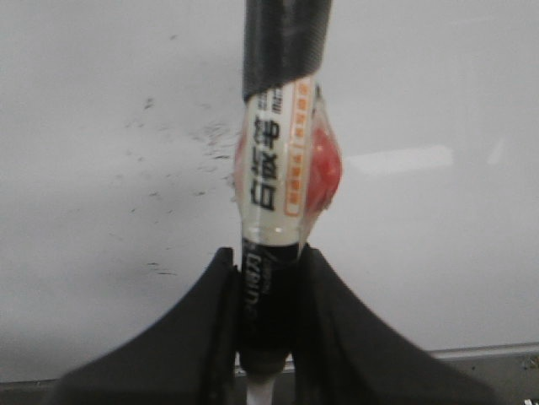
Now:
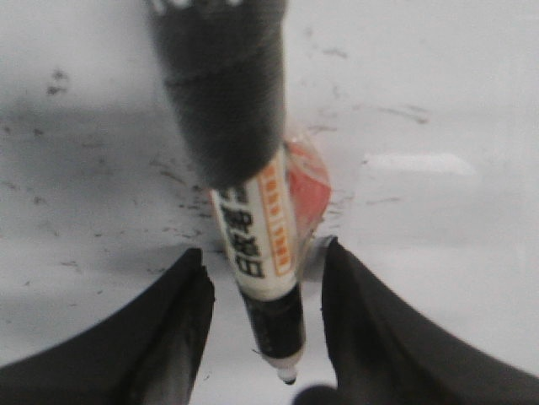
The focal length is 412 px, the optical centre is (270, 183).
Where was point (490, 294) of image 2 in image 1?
[372, 188]
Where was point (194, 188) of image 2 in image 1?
[211, 143]
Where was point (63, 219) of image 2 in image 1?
[152, 168]
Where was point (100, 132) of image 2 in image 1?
[169, 121]
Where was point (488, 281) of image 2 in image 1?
[367, 179]
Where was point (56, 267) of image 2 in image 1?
[148, 197]
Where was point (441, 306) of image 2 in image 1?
[349, 199]
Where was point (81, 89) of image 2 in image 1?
[161, 102]
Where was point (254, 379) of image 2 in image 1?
hidden
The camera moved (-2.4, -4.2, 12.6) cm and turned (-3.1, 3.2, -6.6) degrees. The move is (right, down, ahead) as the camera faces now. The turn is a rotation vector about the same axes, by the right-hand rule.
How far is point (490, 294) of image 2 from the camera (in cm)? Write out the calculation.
Same point in image 1: (372, 188)
Lens distortion: small
Corrected for the turn = (372, 188) rotated by (3.1, -3.2, 6.6) degrees = (348, 176)
Disparity in x = 348 - 490 = -142 px
Pixels from centre = 348 - 270 = 78 px
Depth = (focal length * move right - pixels from centre * move ahead) / disparity = (412 * (-2.4) - 78 * 12.6) / (-142) = (-988.8 - 982.8) / (-142) = -1971.6 / (-142) = 13.9 cm
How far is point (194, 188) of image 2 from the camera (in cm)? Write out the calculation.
Same point in image 1: (211, 143)
Lens distortion: small
Corrected for the turn = (211, 143) rotated by (3.1, -3.2, 6.6) degrees = (193, 112)
Disparity in y = 112 - 188 = -76 px
Pixels from centre = 112 - 183 = -71 px
Depth = (focal length * move down - pixels from centre * move ahead) / disparity = (412 * (-4.2) - (-71) * 12.6) / (-76) = (-1730.4 - (-894.6)) / (-76) = -835.8 / (-76) = 11.0 cm
